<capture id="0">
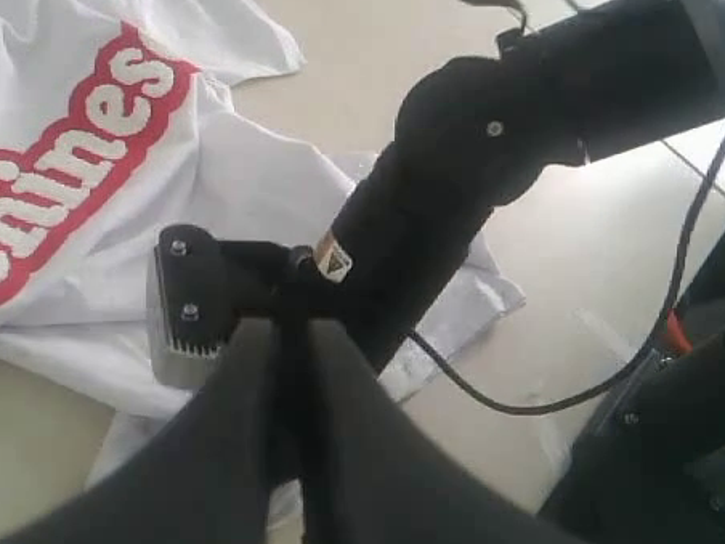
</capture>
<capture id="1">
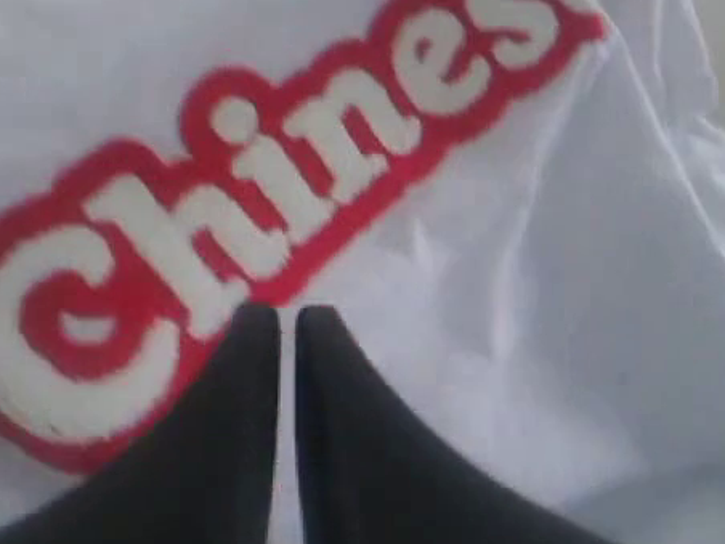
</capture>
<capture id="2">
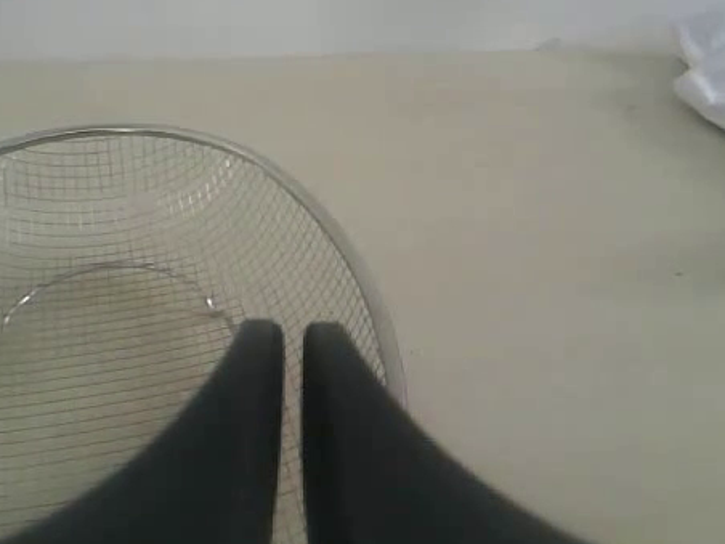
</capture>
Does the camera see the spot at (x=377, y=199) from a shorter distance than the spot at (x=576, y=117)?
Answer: yep
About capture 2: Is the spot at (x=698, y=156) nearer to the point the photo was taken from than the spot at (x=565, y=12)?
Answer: yep
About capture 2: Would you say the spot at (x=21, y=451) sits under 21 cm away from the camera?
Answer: nope
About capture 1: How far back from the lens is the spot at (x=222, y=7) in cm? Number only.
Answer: 27.3
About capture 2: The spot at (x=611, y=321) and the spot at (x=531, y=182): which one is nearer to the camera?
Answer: spot at (x=611, y=321)
